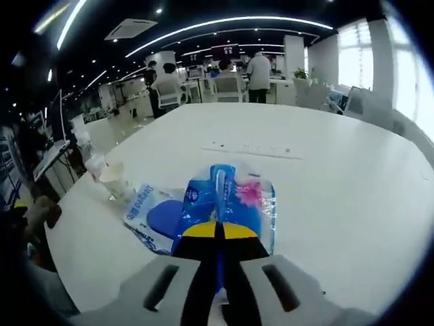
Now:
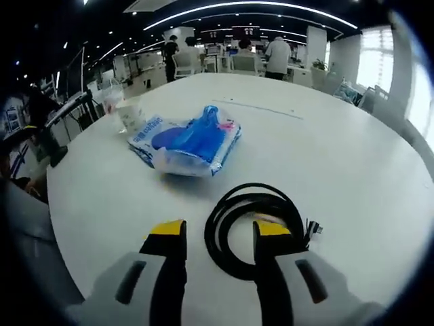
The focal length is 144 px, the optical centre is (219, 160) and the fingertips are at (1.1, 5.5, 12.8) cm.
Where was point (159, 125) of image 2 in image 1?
[150, 196]
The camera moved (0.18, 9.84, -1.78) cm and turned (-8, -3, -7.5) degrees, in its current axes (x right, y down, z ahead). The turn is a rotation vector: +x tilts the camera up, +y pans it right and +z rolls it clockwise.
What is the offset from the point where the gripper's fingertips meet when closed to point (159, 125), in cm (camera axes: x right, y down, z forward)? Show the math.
Same point in image 1: (150, 196)
Lens distortion: too large to triangulate
Depth ≈ 30.2 cm
Right of the camera ≈ -13.9 cm
Down from the camera ≈ -7.9 cm
Offset = (right, down, depth) - fingertips = (-13.9, -7.9, 30.2) - (1.1, 5.5, 12.8) = (-15.0, -13.4, 17.4) cm
Would the fingertips close on that exact spot? no
